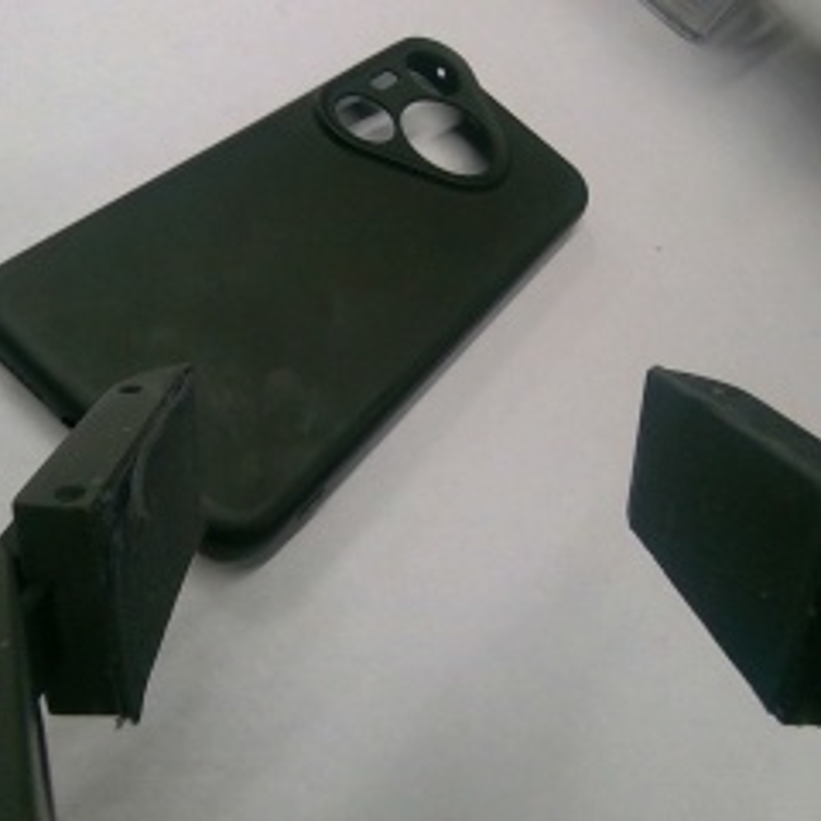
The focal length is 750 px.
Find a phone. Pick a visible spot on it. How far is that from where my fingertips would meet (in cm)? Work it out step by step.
Where the fingertips would meet: at (408, 423), depth ≈ 11.2 cm
Phone: at (302, 265), depth ≈ 17.2 cm
Forward = object depth - fingertip depth = 17.2 - 11.2 = 6.0 cm
Right of the fingertips ≈ -1.9 cm
Down from the fingertips ≈ -3.6 cm
Total distance = √(forward² + right² + down²) = √(6.0² + (-1.9)² + (-3.6)²) = 7.3 cm
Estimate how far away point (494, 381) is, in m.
0.190
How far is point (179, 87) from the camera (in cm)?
20.0
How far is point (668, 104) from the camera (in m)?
0.281
